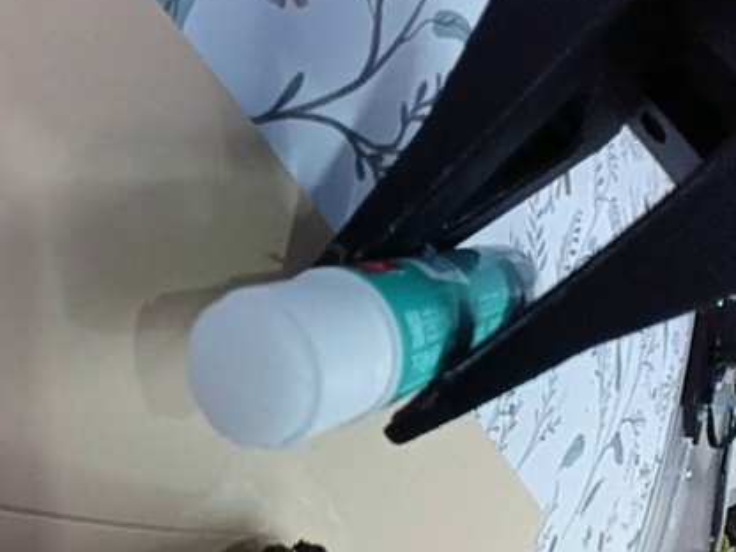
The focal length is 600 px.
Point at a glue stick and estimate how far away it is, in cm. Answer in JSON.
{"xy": [294, 358], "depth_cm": 5.8}
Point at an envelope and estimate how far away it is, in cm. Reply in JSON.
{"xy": [0, 183], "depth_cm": 6.8}
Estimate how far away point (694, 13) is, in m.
0.07
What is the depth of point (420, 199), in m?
0.08
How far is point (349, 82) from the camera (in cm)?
11.5
